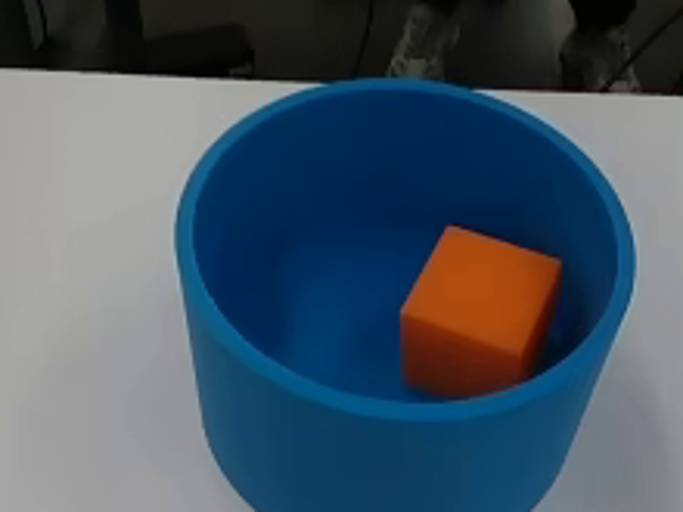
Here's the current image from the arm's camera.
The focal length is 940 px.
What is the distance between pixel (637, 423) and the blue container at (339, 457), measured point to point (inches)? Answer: ~6.4 inches
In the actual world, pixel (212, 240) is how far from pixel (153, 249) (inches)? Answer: ~4.2 inches
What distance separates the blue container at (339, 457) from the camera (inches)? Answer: ~12.2 inches
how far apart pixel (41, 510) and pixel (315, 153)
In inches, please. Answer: ~7.1 inches
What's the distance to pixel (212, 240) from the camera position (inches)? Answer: ~14.3 inches
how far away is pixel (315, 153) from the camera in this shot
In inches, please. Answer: ~15.8 inches
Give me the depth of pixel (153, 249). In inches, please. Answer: ~18.2 inches
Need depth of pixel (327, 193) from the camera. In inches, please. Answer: ~16.7 inches
